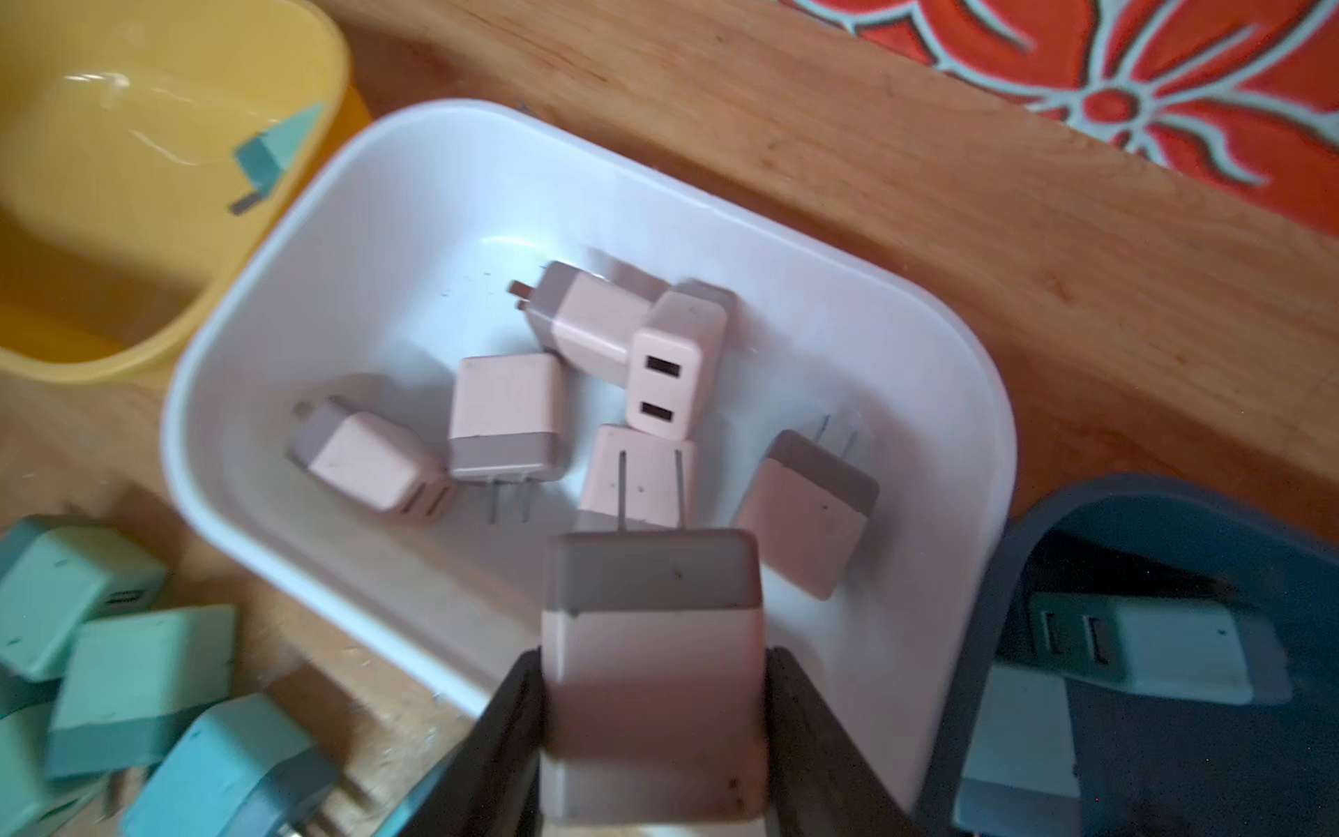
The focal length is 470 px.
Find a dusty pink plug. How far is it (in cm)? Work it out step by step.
Location: (651, 615)
Opposite edges: (543, 678), (763, 675)
Apparent span = √((763 − 543)² + (678 − 675)²) = 220 px
Physical span ≈ 3.8 cm
Distance = focal length × physical span ÷ apparent span = 470 × 3.8 ÷ 220 = 8.1 cm
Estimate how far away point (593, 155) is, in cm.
16.5
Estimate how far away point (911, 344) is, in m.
0.159
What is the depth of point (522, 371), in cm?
18.4
